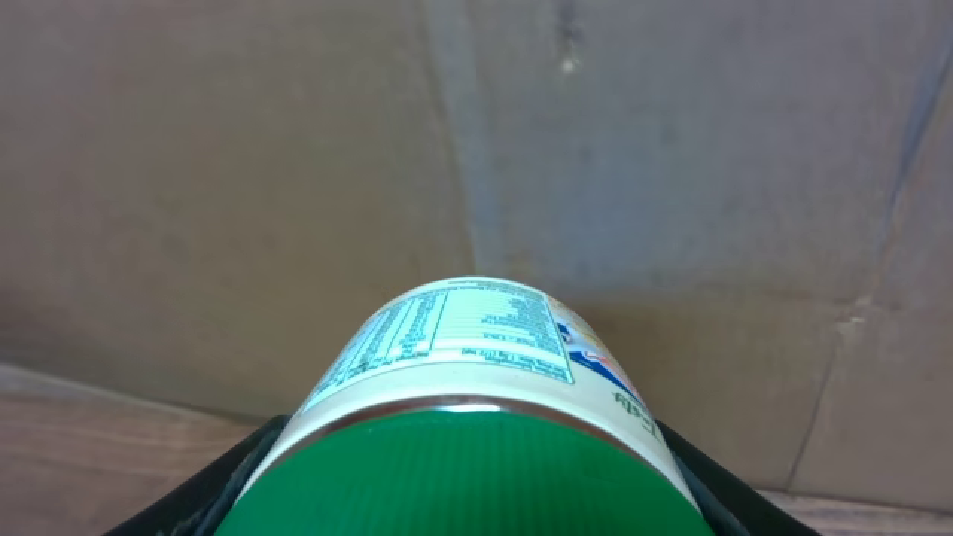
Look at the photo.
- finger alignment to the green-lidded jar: Right: 3 millimetres and up: 25 millimetres
